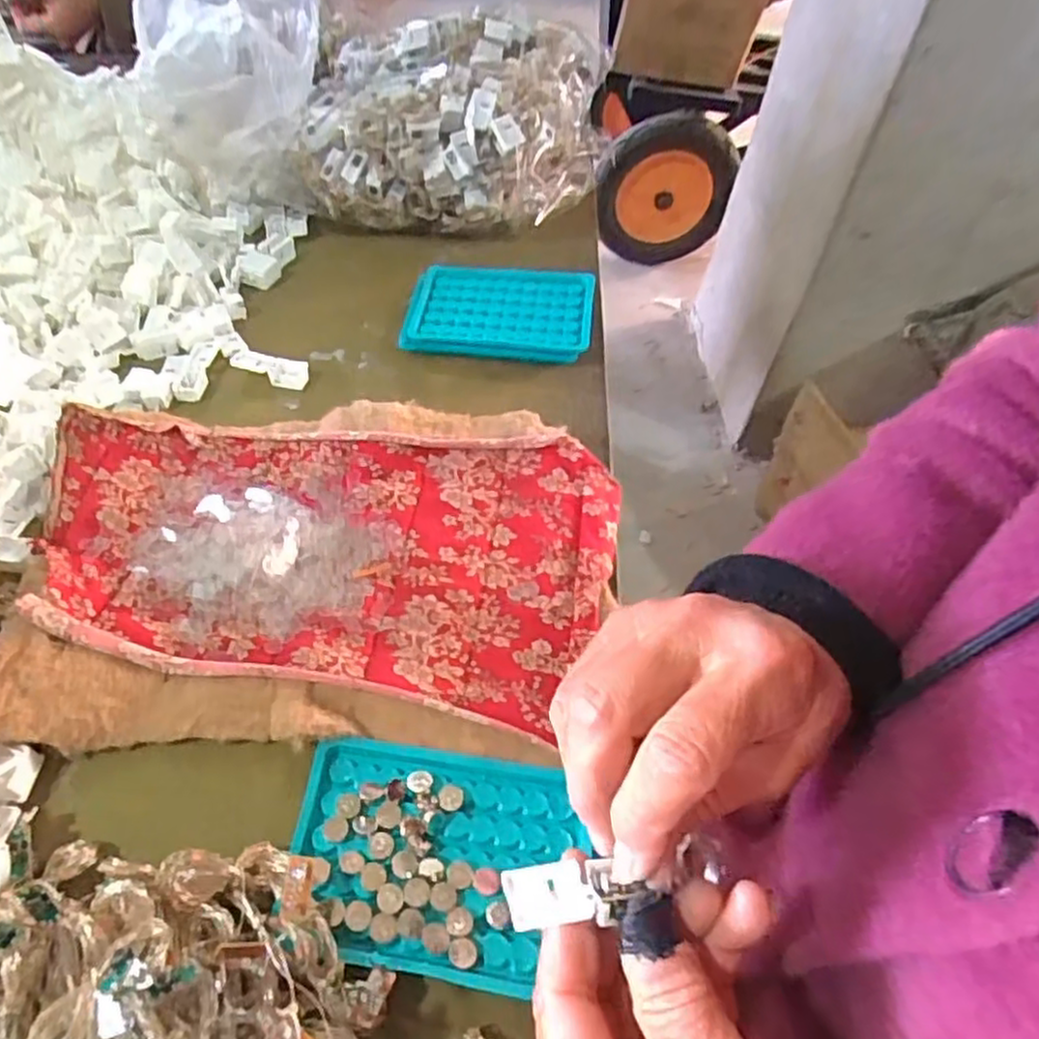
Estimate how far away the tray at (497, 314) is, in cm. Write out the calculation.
Edges: (406, 310), (593, 319)
Real size ≈ 14.2 cm
Apparent size = sqrt((593 - 406)^2 + (319 - 310)^2) = 187 px
Focal length ≈ 730 px
Depth = focal length * real size / apparent size = 730 * 14.2 / 187 = 55.4 cm
